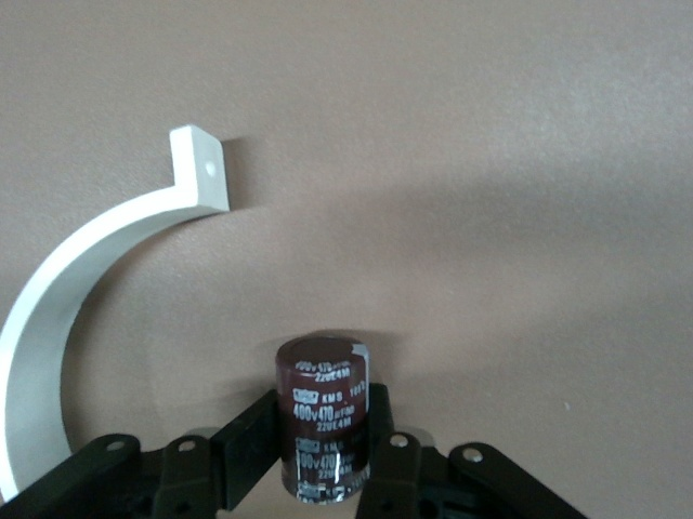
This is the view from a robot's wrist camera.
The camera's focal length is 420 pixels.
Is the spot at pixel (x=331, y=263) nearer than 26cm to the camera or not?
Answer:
yes
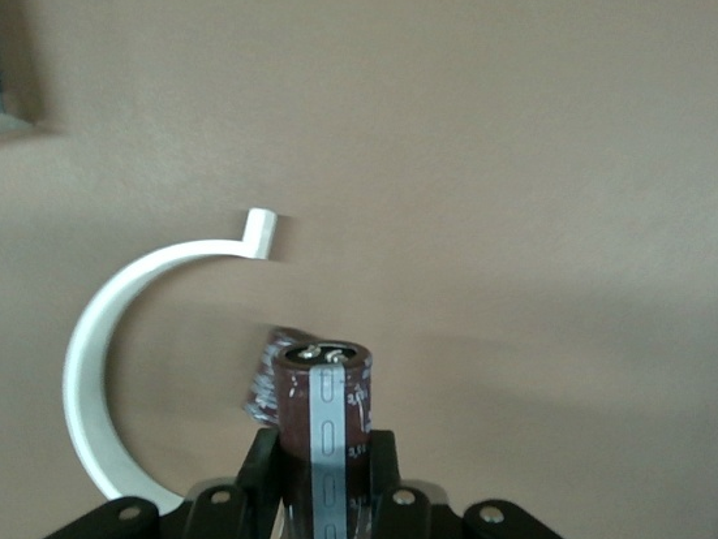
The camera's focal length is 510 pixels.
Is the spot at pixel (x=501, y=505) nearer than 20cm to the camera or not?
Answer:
yes
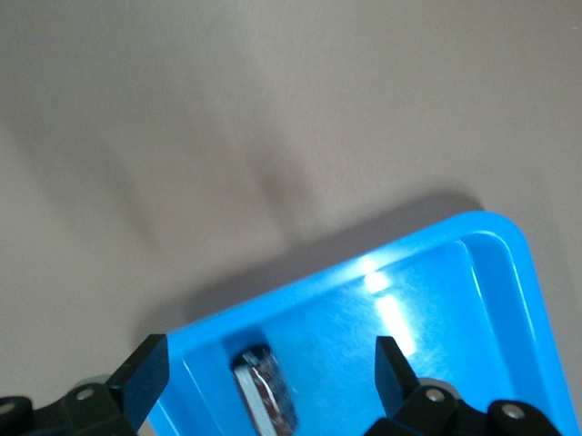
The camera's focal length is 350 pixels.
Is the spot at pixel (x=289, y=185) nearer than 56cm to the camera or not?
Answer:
yes
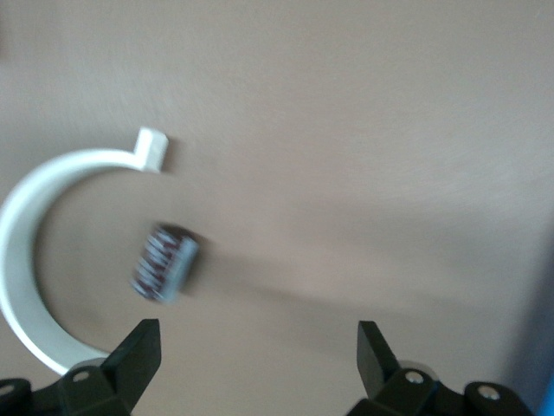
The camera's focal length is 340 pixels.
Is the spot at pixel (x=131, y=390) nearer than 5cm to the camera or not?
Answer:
no
